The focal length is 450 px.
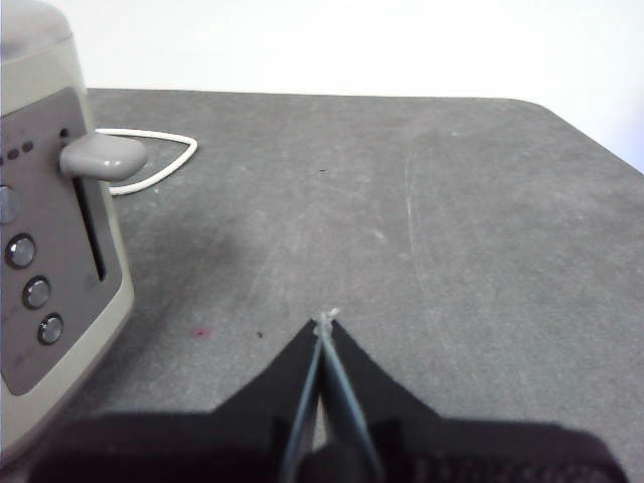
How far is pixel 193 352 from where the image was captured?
0.274 meters

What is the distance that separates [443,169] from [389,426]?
478 mm

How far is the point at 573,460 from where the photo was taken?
5.4 cm

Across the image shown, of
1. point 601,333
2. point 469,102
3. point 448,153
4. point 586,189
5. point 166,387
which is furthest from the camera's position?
point 469,102

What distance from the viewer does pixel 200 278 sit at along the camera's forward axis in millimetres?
332

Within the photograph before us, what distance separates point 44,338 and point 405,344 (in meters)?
0.195

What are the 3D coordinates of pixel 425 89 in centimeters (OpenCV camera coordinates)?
(15.4, -24.5, 73.8)

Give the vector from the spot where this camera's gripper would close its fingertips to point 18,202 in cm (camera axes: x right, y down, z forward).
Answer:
(-11.8, -4.0, 3.9)

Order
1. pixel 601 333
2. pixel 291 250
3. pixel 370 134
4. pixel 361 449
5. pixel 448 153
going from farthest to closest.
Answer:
1. pixel 370 134
2. pixel 448 153
3. pixel 291 250
4. pixel 601 333
5. pixel 361 449

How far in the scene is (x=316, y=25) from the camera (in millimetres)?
680

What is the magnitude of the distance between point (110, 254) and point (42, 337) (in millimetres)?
54

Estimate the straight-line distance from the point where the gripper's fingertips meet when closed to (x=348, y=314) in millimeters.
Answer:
177

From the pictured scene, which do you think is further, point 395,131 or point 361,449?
point 395,131

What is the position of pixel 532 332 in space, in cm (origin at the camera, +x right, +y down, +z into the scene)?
(13.5, 6.2, 30.3)

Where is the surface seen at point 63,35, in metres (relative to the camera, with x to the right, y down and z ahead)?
(-0.111, -0.085, 0.190)

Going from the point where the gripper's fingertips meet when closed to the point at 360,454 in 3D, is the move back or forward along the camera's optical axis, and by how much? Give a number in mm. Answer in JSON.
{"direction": "back", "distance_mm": 56}

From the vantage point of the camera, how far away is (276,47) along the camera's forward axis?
694 millimetres

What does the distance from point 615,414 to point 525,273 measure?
0.126 metres

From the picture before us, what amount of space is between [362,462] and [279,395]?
1.9 centimetres

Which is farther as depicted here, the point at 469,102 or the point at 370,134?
the point at 469,102

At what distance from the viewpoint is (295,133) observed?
1.928ft

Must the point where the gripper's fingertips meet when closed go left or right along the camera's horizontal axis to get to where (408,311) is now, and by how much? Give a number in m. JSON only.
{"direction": "right", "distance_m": 0.054}

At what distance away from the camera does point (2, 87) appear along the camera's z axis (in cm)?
15.9

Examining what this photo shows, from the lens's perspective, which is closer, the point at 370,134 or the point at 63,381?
the point at 63,381

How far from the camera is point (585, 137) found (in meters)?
0.629

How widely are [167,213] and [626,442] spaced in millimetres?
368

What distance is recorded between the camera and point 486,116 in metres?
0.684
